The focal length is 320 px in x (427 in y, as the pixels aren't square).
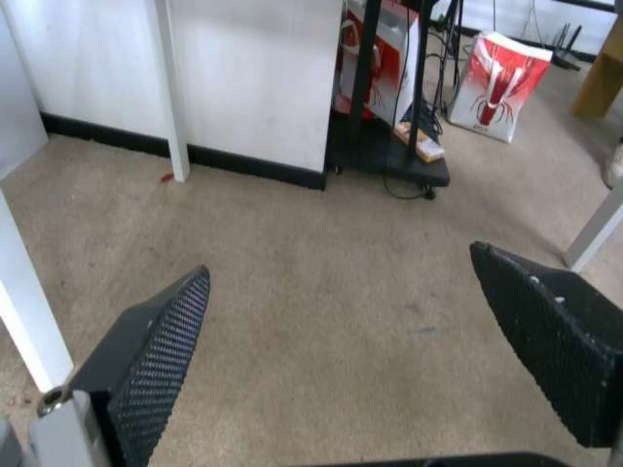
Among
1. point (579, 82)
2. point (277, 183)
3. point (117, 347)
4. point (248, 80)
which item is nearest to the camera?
point (117, 347)

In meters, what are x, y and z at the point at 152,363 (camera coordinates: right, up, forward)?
(-0.042, -0.025, 0.083)

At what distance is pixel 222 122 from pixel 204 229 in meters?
0.254

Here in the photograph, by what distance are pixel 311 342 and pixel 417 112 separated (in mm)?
637

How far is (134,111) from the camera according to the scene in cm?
92.6

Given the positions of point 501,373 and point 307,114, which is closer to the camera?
point 501,373

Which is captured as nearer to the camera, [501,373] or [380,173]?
[501,373]

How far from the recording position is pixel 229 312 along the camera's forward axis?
0.683 meters

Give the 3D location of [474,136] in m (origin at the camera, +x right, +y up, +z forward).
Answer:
(0.719, 0.345, 1.402)

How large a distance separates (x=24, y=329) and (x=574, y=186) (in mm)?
1699

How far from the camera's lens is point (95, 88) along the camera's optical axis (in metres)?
0.899

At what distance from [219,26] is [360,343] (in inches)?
26.34

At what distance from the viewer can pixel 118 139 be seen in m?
0.969

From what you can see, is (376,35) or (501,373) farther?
(376,35)

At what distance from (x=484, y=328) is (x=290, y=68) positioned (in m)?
0.686

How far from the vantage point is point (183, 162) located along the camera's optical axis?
912mm

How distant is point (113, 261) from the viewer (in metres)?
0.723

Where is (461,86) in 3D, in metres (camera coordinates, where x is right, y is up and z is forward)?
(0.644, 0.499, 1.364)

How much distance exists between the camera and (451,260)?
0.883 m

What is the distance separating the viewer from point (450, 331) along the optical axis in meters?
0.735

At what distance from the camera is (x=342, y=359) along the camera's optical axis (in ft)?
2.145

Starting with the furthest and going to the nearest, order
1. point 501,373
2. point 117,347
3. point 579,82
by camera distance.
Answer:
point 579,82 → point 501,373 → point 117,347

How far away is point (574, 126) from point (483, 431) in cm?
167.7
